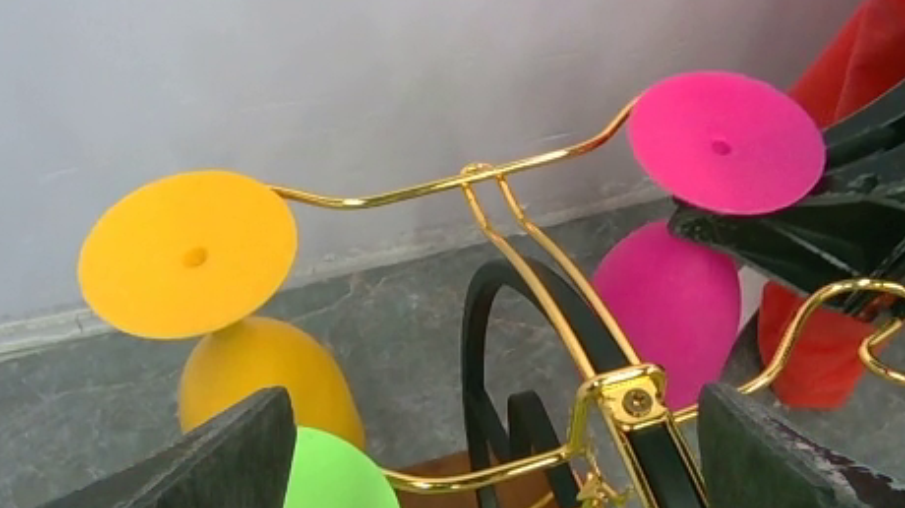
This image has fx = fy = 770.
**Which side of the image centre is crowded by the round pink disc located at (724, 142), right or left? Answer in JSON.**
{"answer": "right"}

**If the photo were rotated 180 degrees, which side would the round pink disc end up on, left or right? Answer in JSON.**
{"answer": "left"}

